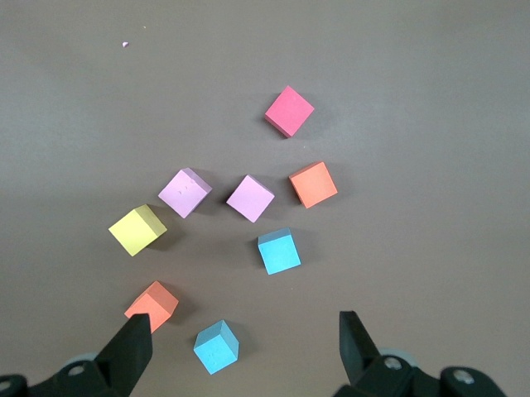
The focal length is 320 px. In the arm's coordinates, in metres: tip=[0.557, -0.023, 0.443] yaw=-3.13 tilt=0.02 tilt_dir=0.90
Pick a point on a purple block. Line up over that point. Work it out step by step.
Purple block: pixel (251, 198)
Where the gripper would land: (260, 205)
Error right in the image ~ -0.016 m
Error up in the image ~ 0.013 m
Image right, in the arm's axes = (cos(yaw), sin(yaw)) = (cos(-3.13), sin(-3.13)) = (-1.000, -0.012)
Image up, in the arm's axes = (-sin(yaw), cos(yaw)) = (0.012, -1.000)
Move = error right * image right + error up * image up = -0.016 * (-1.000, -0.012) + 0.013 * (0.012, -1.000) = (0.016, -0.013) m
Goal = tip + move = (0.557, -0.023) + (0.016, -0.013) = (0.573, -0.036) m
Distance to move = sqrt(0.016**2 + (-0.013)**2) = 0.021 m
Lined up before moving (within 0.02 m)? 0.021 >= 0.02, so no
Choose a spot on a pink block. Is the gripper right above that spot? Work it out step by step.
Pink block: pixel (290, 111)
Where the gripper would land: (260, 205)
Error right in the image ~ 0.051 m
Error up in the image ~ 0.157 m
Image right, in the arm's axes = (cos(yaw), sin(yaw)) = (cos(-3.13), sin(-3.13)) = (-1.000, -0.012)
Image up, in the arm's axes = (-sin(yaw), cos(yaw)) = (0.012, -1.000)
Move = error right * image right + error up * image up = 0.051 * (-1.000, -0.012) + 0.157 * (0.012, -1.000) = (-0.049, -0.158) m
Goal = tip + move = (0.557, -0.023) + (-0.049, -0.158) = (0.508, -0.181) m
Distance to move = sqrt((-0.049)**2 + (-0.158)**2) = 0.165 m
Lined up (within 0.02 m)? 0.165 >= 0.02, so no
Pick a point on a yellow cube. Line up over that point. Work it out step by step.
Yellow cube: pixel (138, 227)
Where the gripper would land: (260, 205)
Error right in the image ~ -0.211 m
Error up in the image ~ -0.036 m
Image right, in the arm's axes = (cos(yaw), sin(yaw)) = (cos(-3.13), sin(-3.13)) = (-1.000, -0.012)
Image up, in the arm's axes = (-sin(yaw), cos(yaw)) = (0.012, -1.000)
Move = error right * image right + error up * image up = -0.211 * (-1.000, -0.012) + (-0.036) * (0.012, -1.000) = (0.211, 0.039) m
Goal = tip + move = (0.557, -0.023) + (0.211, 0.039) = (0.768, 0.016) m
Distance to move = sqrt(0.211**2 + 0.039**2) = 0.215 m
Lined up before moving (within 0.02 m)? 0.215 >= 0.02, so no
